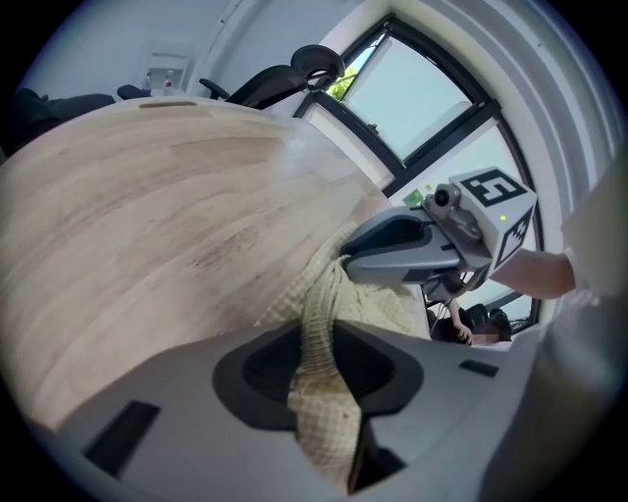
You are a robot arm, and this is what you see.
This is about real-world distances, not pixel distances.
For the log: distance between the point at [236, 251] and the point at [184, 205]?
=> 6.4 centimeters
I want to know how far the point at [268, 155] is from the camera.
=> 22.1 centimeters
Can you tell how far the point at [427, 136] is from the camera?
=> 81.6 centimeters
